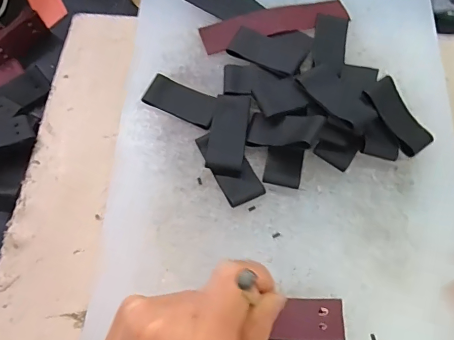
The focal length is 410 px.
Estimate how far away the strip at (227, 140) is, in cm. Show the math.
Endpoints: (234, 95), (221, 174)
Physical span ≈ 6.0 cm
Span in pixels = √((234 − 221)² + (174 − 95)²) = 80 px
Depth = focal length × physical span ÷ span in pixels = 410 × 6.0 ÷ 80 = 30.8 cm
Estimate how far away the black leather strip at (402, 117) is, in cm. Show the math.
Endpoints: (374, 83), (421, 149)
Physical span ≈ 6.0 cm
Span in pixels = √((421 − 374)² + (149 − 83)²) = 81 px
Depth = focal length × physical span ÷ span in pixels = 410 × 6.0 ÷ 81 = 30.4 cm
